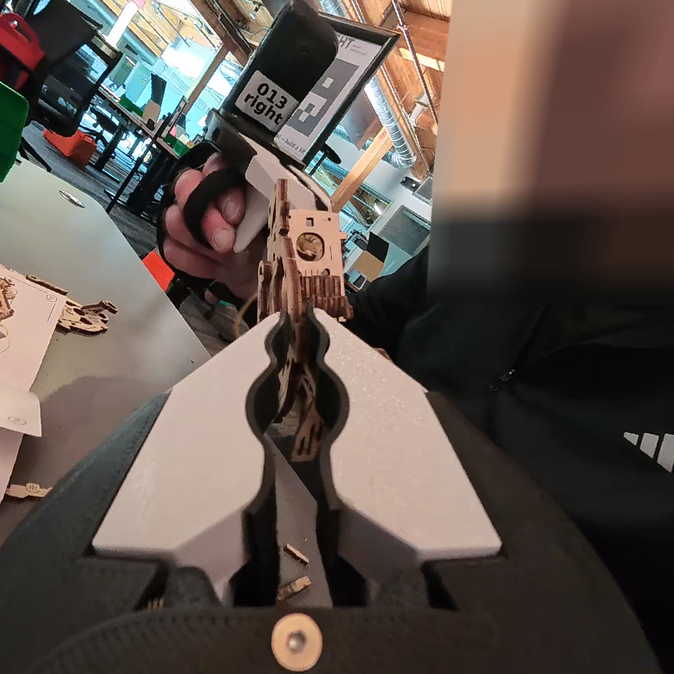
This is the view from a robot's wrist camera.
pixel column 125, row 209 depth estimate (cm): 411.7
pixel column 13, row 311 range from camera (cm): 23.4
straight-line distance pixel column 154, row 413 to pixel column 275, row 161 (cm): 20.5
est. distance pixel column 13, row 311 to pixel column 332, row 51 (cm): 27.3
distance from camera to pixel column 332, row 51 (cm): 29.7
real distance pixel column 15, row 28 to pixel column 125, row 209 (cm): 247.3
